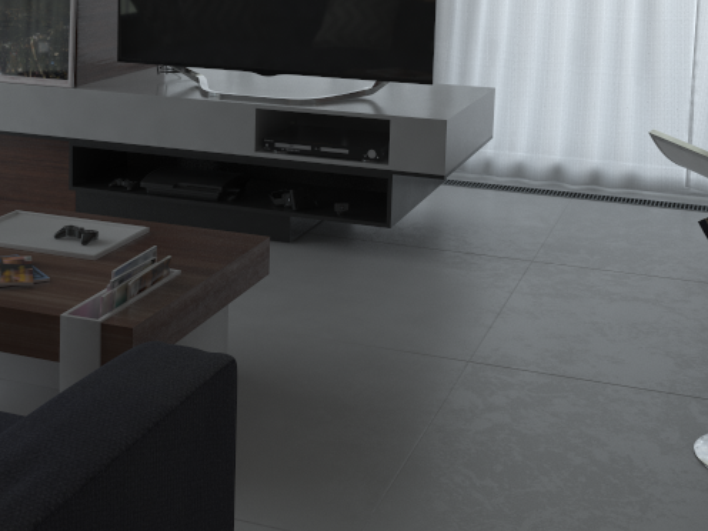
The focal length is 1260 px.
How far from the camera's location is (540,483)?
281 cm

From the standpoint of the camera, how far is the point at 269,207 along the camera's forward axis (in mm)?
4508

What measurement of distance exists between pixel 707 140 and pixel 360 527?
344cm

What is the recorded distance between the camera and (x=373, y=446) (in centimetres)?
294

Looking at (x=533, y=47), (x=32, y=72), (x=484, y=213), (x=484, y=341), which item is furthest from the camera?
(x=533, y=47)

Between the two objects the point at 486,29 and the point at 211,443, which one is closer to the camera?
the point at 211,443

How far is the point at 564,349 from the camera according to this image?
11.9 ft

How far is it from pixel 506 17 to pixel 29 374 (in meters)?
3.21

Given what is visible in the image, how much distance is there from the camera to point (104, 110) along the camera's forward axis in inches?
180

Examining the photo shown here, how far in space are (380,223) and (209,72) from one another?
1.25 metres

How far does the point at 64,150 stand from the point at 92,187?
7.5 inches

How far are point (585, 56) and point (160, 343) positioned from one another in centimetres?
386

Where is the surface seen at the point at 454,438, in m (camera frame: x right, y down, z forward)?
(0.22, 0.38, 3.00)

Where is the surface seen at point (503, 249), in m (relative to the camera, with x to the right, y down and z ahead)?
(0.53, -0.07, 4.63)

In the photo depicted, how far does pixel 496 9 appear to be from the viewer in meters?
5.59

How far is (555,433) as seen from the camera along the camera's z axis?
3.07m

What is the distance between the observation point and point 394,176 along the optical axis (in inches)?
171

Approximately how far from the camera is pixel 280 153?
175 inches

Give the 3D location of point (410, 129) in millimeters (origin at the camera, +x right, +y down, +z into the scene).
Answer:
(189, -456, 4257)

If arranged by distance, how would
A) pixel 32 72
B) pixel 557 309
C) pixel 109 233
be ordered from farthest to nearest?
pixel 32 72 > pixel 557 309 > pixel 109 233

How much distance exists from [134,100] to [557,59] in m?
2.02

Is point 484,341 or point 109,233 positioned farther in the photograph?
point 484,341

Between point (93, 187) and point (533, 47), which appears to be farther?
point (533, 47)
